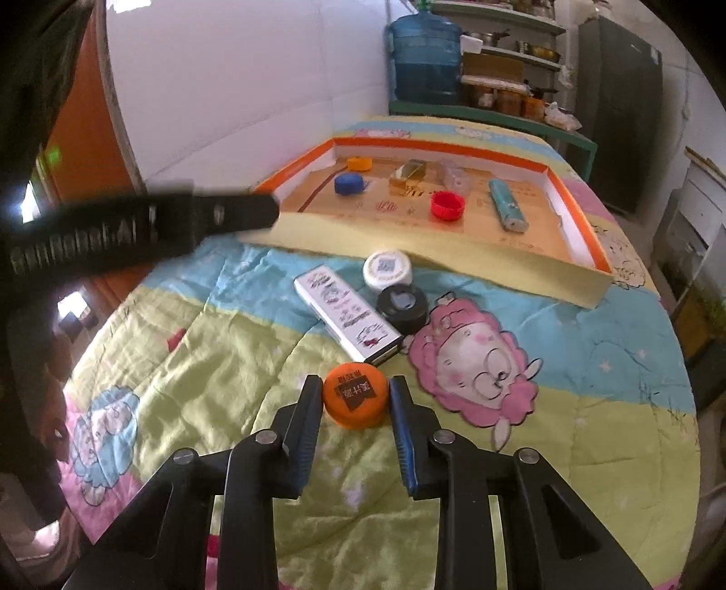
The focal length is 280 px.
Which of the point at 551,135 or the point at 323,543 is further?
the point at 551,135

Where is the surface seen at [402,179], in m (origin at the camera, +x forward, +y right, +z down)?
(0.241, 0.042, -0.124)

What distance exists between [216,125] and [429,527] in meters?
0.414

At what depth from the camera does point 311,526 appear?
90 millimetres

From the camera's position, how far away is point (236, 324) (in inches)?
6.57

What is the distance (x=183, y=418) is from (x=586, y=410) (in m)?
0.220

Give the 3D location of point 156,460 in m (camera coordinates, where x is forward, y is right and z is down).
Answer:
(0.107, -0.109, 0.082)

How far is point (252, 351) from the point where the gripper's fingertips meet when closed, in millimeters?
67

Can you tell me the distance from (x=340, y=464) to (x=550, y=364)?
123 millimetres

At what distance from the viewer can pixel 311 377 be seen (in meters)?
0.115

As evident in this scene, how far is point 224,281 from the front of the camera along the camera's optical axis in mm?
197

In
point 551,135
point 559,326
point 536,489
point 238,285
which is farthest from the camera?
point 551,135

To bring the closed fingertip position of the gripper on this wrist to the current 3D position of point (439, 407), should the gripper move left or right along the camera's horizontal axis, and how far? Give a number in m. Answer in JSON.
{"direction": "right", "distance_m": 0.038}

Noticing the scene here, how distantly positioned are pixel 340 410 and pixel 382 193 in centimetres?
21.8

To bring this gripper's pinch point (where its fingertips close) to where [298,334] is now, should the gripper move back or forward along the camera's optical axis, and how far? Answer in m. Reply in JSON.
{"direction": "forward", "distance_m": 0.030}

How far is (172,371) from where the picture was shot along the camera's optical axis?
0.474 ft

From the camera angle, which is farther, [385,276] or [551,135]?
[551,135]

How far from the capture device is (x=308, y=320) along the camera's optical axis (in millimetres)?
165

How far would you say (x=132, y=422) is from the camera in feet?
0.395

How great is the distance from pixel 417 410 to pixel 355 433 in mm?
39

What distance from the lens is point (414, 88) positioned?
790 mm

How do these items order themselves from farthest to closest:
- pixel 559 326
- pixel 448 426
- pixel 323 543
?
pixel 559 326 > pixel 448 426 > pixel 323 543

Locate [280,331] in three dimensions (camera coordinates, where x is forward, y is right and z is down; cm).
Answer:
(16.2, -4.5, 1.2)

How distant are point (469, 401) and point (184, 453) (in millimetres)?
120

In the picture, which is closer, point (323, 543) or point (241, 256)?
point (323, 543)

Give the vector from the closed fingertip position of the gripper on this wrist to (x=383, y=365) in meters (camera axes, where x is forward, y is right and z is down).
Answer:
(0.012, 0.012, -0.008)

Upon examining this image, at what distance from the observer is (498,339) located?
0.144 metres
